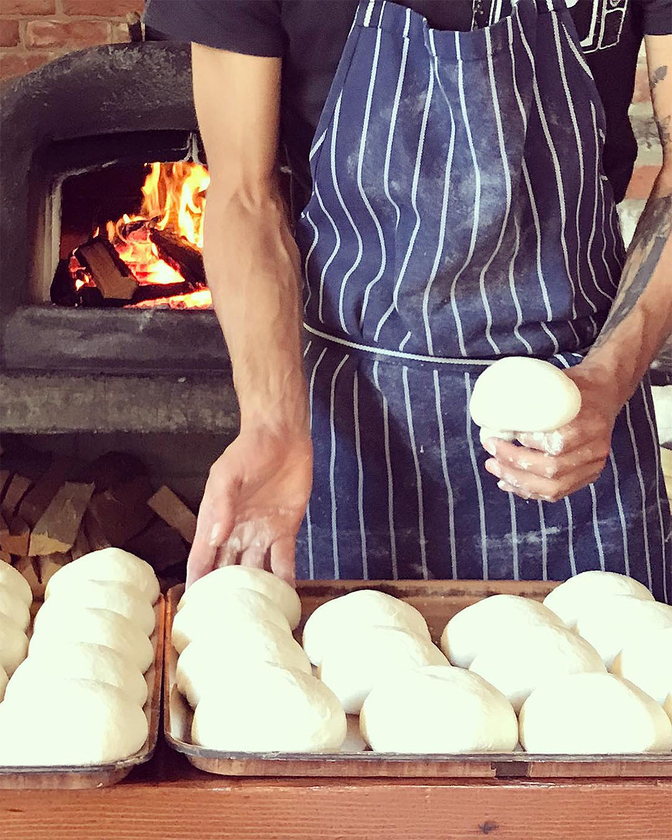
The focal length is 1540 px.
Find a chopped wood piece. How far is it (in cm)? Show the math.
Position in the image: (60, 520)
Opposite edges: (33, 555), (84, 484)
Size in pixels = sqrt((84 - 33)**2 + (555 - 484)**2) = 87 px
Actual size ~ 12.5 cm
Distance from the camera = focal length * actual size / size in pixels = 1540 * 12.5 / 87 = 221.3 cm
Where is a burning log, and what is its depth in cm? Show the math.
Position in the image: (107, 269)
Opposite edges: (86, 242), (130, 298)
Size in pixels = sqrt((130 - 86)**2 + (298 - 242)**2) = 71 px
Actual size ~ 10.0 cm
Distance from the camera = focal length * actual size / size in pixels = 1540 * 10.0 / 71 = 216.9 cm
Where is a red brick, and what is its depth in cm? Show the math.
Position in the image: (65, 33)
Opposite edges: (26, 33), (108, 32)
Size in pixels = sqrt((108 - 26)**2 + (33 - 32)**2) = 82 px
Actual size ~ 11.8 cm
Distance from the camera = focal length * actual size / size in pixels = 1540 * 11.8 / 82 = 221.6 cm
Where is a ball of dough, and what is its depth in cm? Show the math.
Position in the image: (438, 714)
Opposite edges: (361, 710), (514, 717)
Size in pixels = sqrt((514 - 361)**2 + (717 - 710)**2) = 153 px
Actual size ~ 11.7 cm
Distance from the camera = focal length * actual size / size in pixels = 1540 * 11.7 / 153 = 117.8 cm
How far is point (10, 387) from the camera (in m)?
2.063
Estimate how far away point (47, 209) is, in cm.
214.0
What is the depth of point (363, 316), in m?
1.516
